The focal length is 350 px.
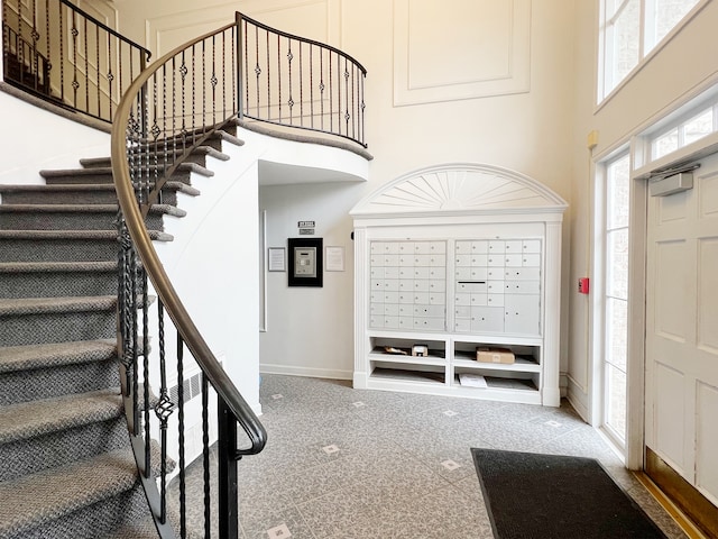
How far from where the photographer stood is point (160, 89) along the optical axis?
4.79 metres

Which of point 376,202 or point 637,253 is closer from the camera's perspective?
point 637,253

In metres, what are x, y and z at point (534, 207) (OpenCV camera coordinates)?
(1.66, -0.59, 3.30)

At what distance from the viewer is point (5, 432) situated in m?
1.15

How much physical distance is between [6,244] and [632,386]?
396 centimetres

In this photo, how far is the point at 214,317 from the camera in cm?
266

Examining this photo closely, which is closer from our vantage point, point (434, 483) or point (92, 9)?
point (434, 483)

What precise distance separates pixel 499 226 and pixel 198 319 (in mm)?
2808

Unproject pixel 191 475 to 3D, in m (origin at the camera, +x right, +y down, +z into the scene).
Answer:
(-1.08, 1.33, 2.25)

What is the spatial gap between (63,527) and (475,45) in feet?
15.7

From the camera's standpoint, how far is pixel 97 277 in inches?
73.0

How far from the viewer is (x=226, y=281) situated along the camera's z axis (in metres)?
2.78

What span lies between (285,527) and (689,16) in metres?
3.32

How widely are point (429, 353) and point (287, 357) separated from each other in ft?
5.81

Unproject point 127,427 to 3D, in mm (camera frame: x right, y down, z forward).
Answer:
(-920, 626, 1386)

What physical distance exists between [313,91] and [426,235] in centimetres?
235

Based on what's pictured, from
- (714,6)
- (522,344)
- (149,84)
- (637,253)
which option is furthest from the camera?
(149,84)

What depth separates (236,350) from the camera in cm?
290

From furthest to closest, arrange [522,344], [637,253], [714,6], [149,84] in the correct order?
[149,84], [522,344], [637,253], [714,6]

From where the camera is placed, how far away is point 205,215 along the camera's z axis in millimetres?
2562

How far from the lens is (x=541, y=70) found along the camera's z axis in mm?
3666

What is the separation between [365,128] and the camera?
165 inches

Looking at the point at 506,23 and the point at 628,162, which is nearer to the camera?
the point at 628,162
